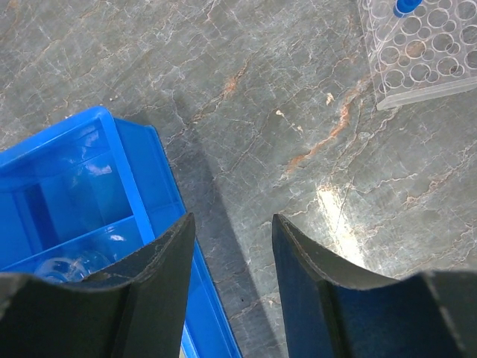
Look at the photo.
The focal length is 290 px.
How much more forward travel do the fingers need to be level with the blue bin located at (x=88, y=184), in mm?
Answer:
126
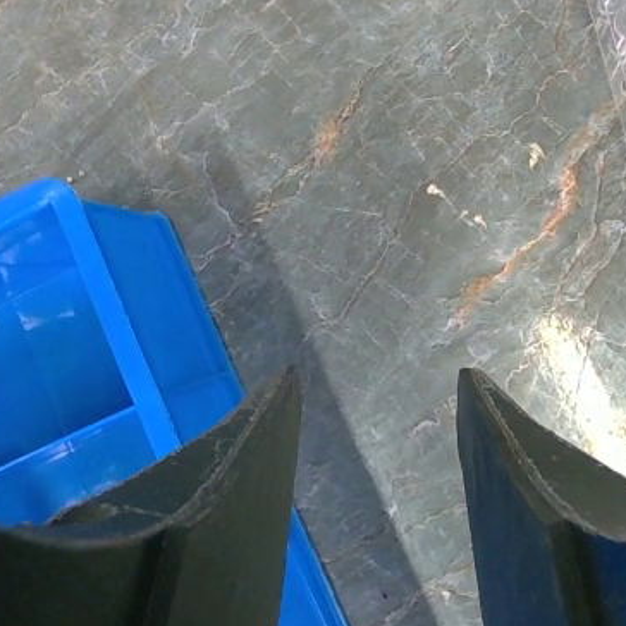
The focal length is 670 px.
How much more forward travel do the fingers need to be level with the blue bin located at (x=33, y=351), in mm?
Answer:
115
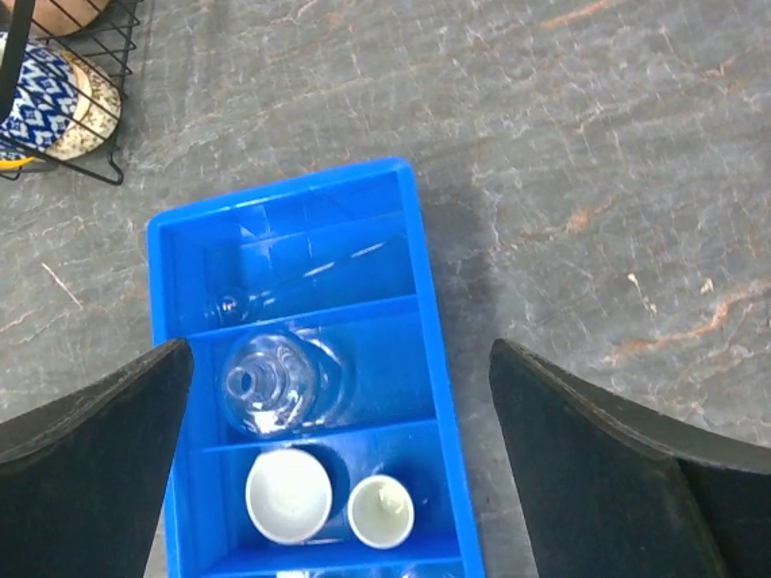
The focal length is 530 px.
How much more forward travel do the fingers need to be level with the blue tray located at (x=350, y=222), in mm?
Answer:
233
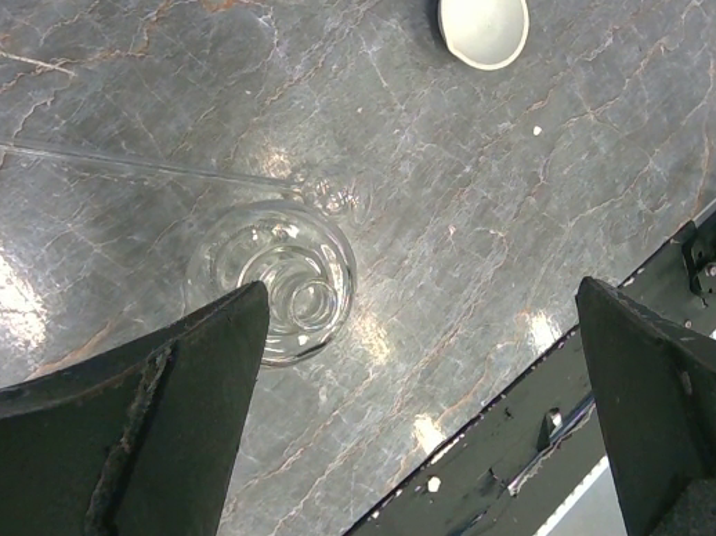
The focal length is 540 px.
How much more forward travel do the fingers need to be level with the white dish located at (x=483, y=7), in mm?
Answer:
234
